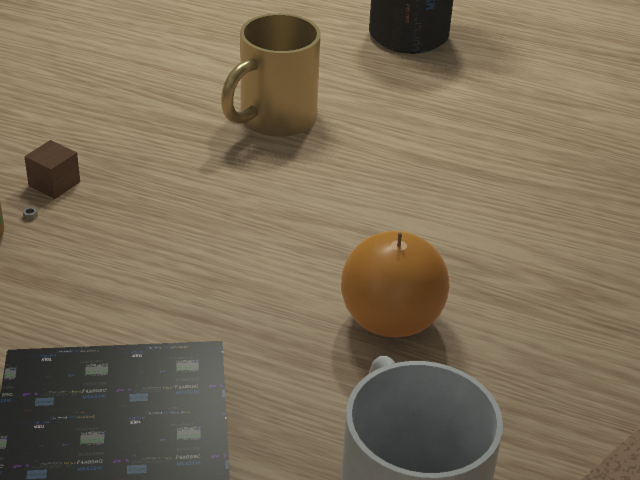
Comparing the block at (52, 169) and the mug at (420, 425), the smaller distance from the camera belongs to the mug.
Pixel (278, 104) lies at roughly 98.8 cm from the camera.
The distance from the camera to pixel (192, 310) comes out to 83.6 cm.
The distance of the mug at (420, 425) from pixel (278, 104) is about 38.9 cm.
